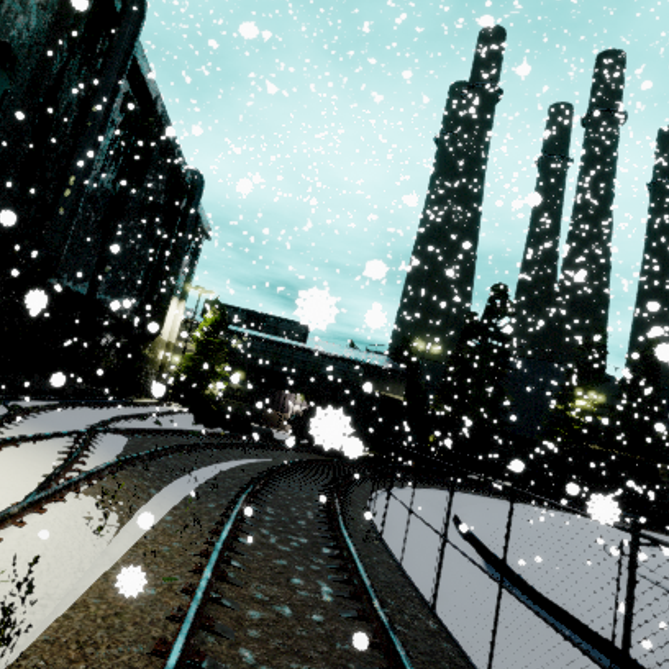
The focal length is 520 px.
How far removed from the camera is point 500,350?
2192 inches

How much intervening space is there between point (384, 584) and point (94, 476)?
17.9 feet

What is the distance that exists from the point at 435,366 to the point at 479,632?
7183cm

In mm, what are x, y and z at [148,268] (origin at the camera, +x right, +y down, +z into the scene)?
(-12490, -4505, 33281)

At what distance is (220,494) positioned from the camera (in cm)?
1198

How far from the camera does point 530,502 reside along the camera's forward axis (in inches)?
1496

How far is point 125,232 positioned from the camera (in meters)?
27.6

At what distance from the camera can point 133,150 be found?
2523 centimetres

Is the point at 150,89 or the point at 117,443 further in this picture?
the point at 150,89

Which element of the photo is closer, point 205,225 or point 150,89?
point 150,89

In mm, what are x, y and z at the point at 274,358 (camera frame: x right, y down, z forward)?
(-5844, 1953, 48743)

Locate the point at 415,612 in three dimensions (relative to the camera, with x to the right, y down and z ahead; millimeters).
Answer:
(1040, 3791, 7955)

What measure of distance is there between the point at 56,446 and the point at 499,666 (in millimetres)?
9438

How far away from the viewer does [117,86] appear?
17.6 m

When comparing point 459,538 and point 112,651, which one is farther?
point 459,538

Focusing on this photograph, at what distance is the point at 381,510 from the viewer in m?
17.2

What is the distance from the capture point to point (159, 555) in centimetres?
708

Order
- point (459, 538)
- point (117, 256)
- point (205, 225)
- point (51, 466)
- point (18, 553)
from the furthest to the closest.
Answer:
point (205, 225) > point (117, 256) > point (459, 538) > point (51, 466) > point (18, 553)

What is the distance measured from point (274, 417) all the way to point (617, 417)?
32634mm

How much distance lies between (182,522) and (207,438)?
1448 cm

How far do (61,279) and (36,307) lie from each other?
71.6ft

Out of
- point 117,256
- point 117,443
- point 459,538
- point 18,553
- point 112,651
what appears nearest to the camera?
point 112,651

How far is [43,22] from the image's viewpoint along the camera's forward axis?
49.7 ft
